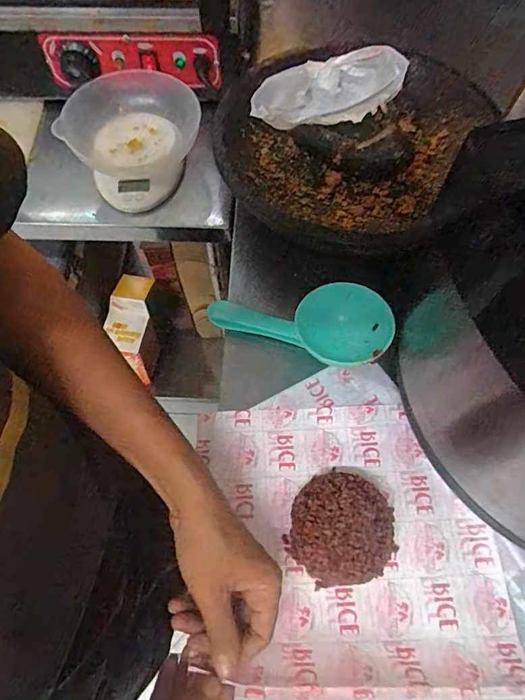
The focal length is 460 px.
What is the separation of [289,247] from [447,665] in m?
0.44

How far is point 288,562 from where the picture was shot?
0.41 m

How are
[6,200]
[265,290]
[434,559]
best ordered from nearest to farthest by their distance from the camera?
1. [6,200]
2. [434,559]
3. [265,290]

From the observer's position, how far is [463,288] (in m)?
0.45

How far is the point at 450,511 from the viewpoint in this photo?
0.42m

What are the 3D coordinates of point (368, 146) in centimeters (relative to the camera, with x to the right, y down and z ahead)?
(12.6, -24.1, 54.2)

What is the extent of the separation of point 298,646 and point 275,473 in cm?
14.3

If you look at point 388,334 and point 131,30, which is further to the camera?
point 131,30

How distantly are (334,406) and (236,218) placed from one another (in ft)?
0.85

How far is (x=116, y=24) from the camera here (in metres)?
0.57

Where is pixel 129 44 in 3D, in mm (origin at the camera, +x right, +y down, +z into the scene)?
(-171, -393, 590)

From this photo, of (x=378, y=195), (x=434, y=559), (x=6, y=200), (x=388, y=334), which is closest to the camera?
(x=6, y=200)

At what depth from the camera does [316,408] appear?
1.568 ft

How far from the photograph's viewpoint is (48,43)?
1.965 ft

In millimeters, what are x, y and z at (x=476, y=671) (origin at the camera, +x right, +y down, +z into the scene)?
(166, 250, 356)

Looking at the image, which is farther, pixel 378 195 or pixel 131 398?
pixel 378 195

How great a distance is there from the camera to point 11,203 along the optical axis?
1.003 feet

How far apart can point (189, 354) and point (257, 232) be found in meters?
0.79

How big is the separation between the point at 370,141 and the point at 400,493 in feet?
1.30

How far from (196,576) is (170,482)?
0.07 meters

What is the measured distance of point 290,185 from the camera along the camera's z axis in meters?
0.56

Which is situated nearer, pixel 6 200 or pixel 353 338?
pixel 6 200

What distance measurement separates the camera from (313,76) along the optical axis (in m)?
0.57
